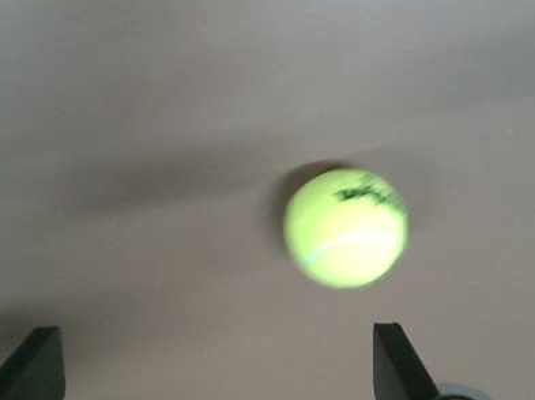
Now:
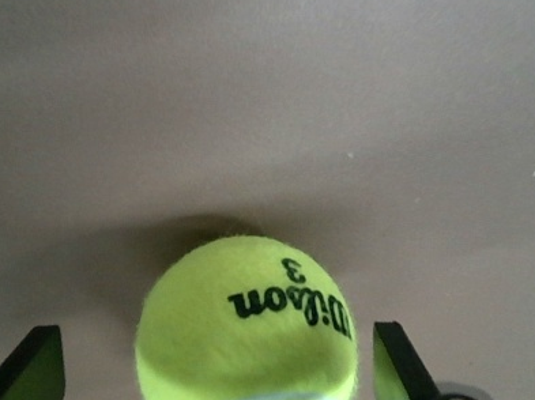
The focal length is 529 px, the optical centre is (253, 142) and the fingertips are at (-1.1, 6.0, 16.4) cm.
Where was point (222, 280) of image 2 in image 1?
[332, 186]
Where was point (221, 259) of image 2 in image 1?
[332, 176]
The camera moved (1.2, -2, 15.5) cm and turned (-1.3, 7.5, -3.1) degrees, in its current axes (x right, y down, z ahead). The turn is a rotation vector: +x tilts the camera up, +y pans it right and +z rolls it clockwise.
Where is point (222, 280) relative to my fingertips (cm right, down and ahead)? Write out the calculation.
Same point in image 1: (332, 186)
Lens distortion: small
Corrected for the turn = (332, 186) rotated by (1.3, -7.5, 3.1) degrees = (260, 176)
Disparity in y = 176 - 280 = -104 px
Pixels from centre = 176 - 142 = 34 px
Depth = (focal length · move down - pixels from centre · move ahead) / disparity = (529 · (-2) - 34 · 15.5) / (-104) = (-1058 - 527) / (-104) = -1585 / (-104) = 15.2 cm
Right of the camera = (x - centre x) · depth / focal length = (222 - 253) · 15.2 / 529 = -0.9 cm
Down from the camera = (y - centre y) · depth / focal length = (280 - 142) · 15.2 / 529 = 4.0 cm
Offset = (right, down, depth) - fingertips = (-0.9, 4.0, 15.2) - (-1.1, 6.0, 16.4) = (0.2, -2.0, -1.2) cm
If I closed now, would that point be between the fingertips? no
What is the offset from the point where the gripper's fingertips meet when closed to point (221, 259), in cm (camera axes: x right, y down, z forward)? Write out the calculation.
Same point in image 1: (332, 176)
Lens distortion: small
Corrected for the turn = (332, 176) rotated by (1.3, -7.5, 3.1) degrees = (261, 166)
Disparity in y = 166 - 259 = -93 px
Pixels from centre = 166 - 142 = 24 px
Depth = (focal length · move down - pixels from centre · move ahead) / disparity = (529 · (-2) - 24 · 15.5) / (-93) = (-1058 - 372) / (-93) = -1430 / (-93) = 15.4 cm
Right of the camera = (x - centre x) · depth / focal length = (221 - 253) · 15.4 / 529 = -0.9 cm
Down from the camera = (y - centre y) · depth / focal length = (259 - 142) · 15.4 / 529 = 3.4 cm
Offset = (right, down, depth) - fingertips = (-0.9, 3.4, 15.4) - (-1.1, 6.0, 16.4) = (0.2, -2.6, -1.0) cm
If I closed now, would that point be between the fingertips? no
